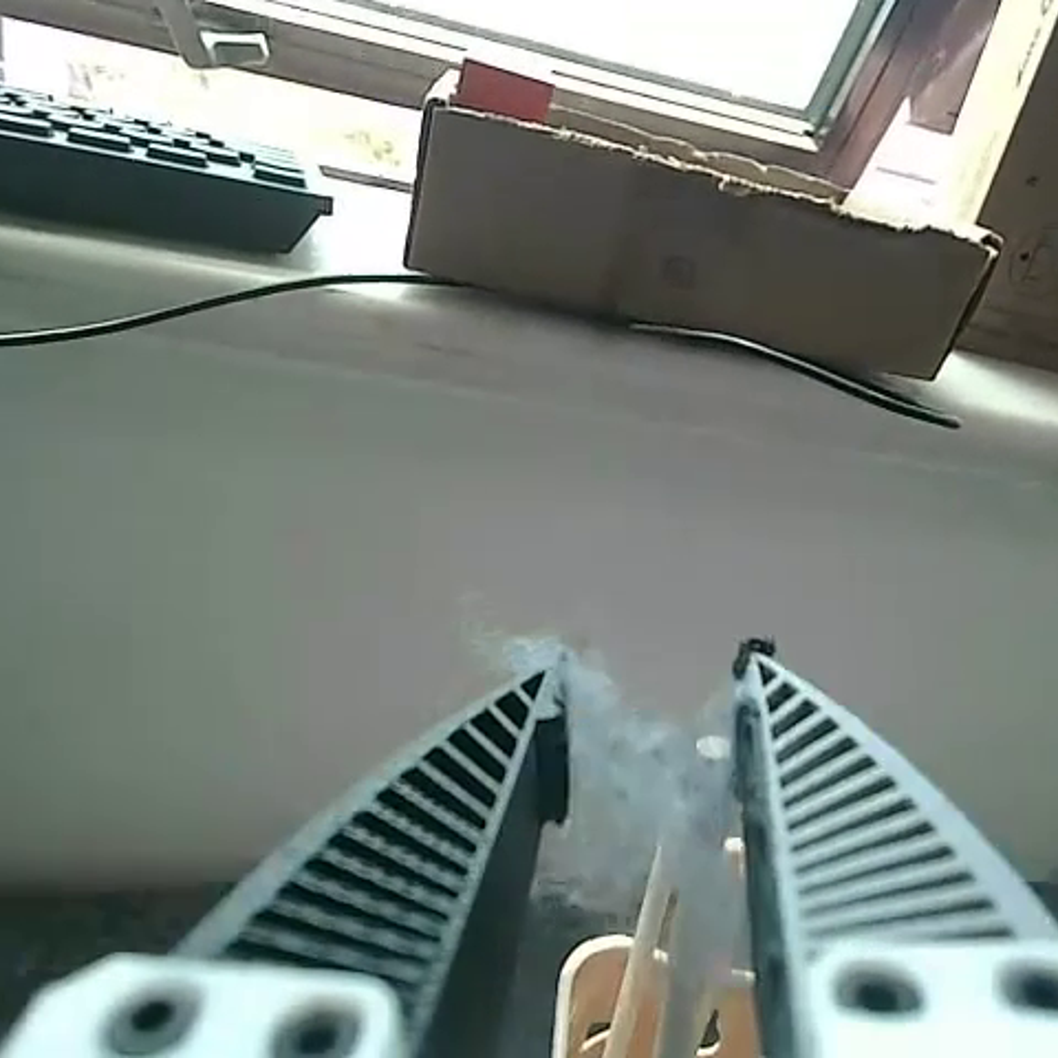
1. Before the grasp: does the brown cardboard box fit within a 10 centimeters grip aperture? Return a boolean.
True
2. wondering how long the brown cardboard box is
18.3 centimeters.
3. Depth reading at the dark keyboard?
27.4 centimeters.
